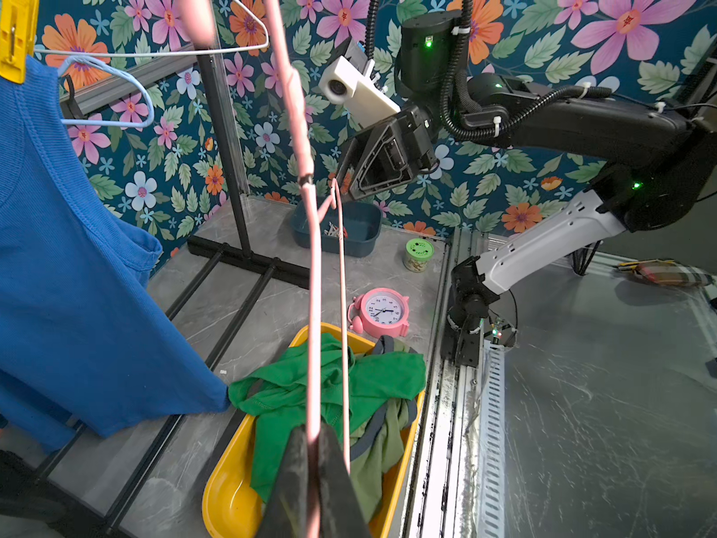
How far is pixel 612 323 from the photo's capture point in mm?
759

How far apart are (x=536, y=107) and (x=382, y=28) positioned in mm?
477

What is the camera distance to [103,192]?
1.931ft

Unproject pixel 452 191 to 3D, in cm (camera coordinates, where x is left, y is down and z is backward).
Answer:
(-25.6, -20.3, -89.0)

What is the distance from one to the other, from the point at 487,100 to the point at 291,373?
0.46 meters

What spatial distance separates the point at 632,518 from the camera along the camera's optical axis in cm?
50.8

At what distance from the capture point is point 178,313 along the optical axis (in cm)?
66.4

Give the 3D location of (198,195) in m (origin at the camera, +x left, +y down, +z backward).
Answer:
(0.497, -0.212, -0.871)

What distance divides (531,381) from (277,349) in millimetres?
514

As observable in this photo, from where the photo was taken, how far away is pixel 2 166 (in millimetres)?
200

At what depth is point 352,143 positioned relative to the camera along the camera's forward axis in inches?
14.10

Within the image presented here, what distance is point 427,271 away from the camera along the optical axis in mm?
826

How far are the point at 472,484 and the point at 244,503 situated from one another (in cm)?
36.2

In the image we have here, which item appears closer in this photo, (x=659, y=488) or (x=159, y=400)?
(x=159, y=400)

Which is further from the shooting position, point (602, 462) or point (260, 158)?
point (260, 158)

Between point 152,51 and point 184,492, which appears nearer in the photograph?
point 184,492

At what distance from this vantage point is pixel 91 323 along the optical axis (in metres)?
0.32

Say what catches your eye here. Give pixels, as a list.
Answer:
- dark blue bin (364, 233)
- pale blue wire hanger (102, 124)
- pale pink wire hanger (312, 279)
